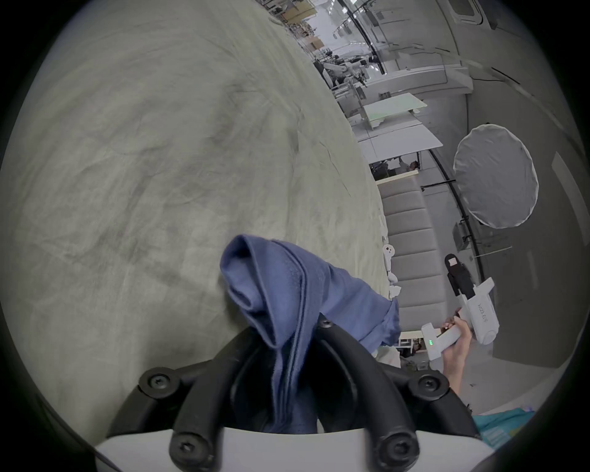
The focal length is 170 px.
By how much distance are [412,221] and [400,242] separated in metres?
0.18

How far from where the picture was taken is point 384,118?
2912 mm

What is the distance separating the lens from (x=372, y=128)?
3173 millimetres

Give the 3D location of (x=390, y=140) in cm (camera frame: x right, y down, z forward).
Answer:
(179.3, -180.9, 266.4)

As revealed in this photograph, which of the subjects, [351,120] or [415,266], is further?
[351,120]

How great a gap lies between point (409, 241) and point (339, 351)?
3.919 feet

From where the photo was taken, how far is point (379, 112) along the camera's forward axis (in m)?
2.98

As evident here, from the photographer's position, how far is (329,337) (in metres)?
0.08

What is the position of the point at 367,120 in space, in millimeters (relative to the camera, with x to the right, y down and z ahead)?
(1675, -2705, 3282)

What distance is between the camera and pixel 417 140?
2.28 metres

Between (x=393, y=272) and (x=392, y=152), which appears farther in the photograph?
(x=392, y=152)

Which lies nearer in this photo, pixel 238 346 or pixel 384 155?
pixel 238 346

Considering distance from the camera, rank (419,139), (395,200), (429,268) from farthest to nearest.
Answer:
(419,139) > (395,200) > (429,268)

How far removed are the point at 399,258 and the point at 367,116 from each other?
360.4 cm

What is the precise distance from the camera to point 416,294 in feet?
2.86

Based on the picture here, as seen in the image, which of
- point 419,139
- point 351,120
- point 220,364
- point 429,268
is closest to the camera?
point 220,364

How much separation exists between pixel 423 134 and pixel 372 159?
119.8cm

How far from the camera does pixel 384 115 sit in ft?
9.37

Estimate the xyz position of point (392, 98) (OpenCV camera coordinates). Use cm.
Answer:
(242.0, -342.4, 298.8)

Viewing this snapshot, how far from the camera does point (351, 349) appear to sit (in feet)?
0.21

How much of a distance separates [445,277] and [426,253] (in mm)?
197

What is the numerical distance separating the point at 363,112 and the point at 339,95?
997mm

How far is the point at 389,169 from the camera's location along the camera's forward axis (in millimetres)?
3992
